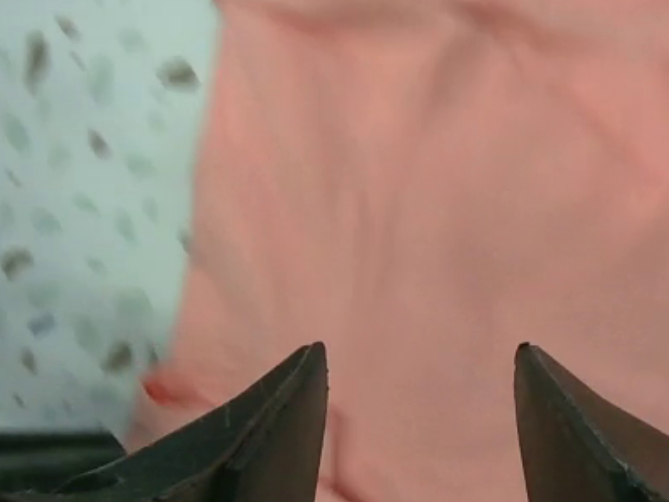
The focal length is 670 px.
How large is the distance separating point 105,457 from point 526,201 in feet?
0.614

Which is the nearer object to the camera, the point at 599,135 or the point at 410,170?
the point at 599,135

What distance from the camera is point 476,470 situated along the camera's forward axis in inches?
10.26

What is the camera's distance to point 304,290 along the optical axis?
28.8cm

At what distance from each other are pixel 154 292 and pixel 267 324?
58mm

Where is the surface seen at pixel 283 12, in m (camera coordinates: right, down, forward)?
(-0.021, -0.100, 0.289)

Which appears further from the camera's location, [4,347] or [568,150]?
[4,347]

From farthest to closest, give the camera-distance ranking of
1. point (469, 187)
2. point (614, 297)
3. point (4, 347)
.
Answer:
point (4, 347), point (469, 187), point (614, 297)

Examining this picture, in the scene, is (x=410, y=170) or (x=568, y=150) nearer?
(x=568, y=150)

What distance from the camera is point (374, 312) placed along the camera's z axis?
0.276m

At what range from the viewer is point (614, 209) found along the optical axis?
0.789 ft

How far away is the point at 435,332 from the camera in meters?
0.266

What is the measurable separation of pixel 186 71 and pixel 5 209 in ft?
0.386

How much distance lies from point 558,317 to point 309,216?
0.112 metres

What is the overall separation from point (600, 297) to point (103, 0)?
10.10 inches

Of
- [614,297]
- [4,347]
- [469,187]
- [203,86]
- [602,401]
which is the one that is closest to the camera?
[602,401]

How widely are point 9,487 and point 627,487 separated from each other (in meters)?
0.219

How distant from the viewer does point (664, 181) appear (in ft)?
0.766

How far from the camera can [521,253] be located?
0.253 m

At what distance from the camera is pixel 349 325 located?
0.280 meters

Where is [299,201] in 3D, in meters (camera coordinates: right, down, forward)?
(-0.014, -0.021, 0.288)

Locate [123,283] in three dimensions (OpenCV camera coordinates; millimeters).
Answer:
(-97, 16, 322)

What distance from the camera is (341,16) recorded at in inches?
10.99
